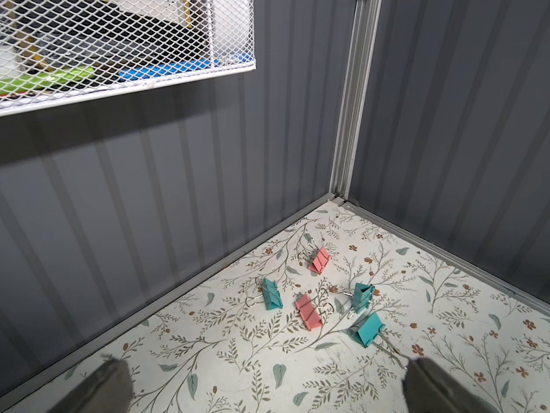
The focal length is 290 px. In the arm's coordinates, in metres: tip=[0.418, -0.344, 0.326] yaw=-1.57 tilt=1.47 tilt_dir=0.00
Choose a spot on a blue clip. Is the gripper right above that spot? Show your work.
Blue clip: at (372, 324)
Going straight down, the gripper lands: below the image
Offset right in the image ≈ 0.153 m
Offset up in the image ≈ 0.234 m
Image right, in the arm's axes = (cos(yaw), sin(yaw)) = (cos(-1.57), sin(-1.57)) = (0.001, -1.000)
Image up, in the arm's axes = (-sin(yaw), cos(yaw)) = (1.000, 0.001)
Move = offset right * image right + offset up * image up = 0.153 * (0.001, -1.000) + 0.234 * (1.000, 0.001) = (0.234, -0.153) m
New position = tip + move = (0.418, -0.344) + (0.234, -0.153) = (0.652, -0.497) m
Length of the move = sqrt(0.234^2 + (-0.153)^2) = 0.280 m
Lined up (within 0.02 m)? 0.280 >= 0.02, so no
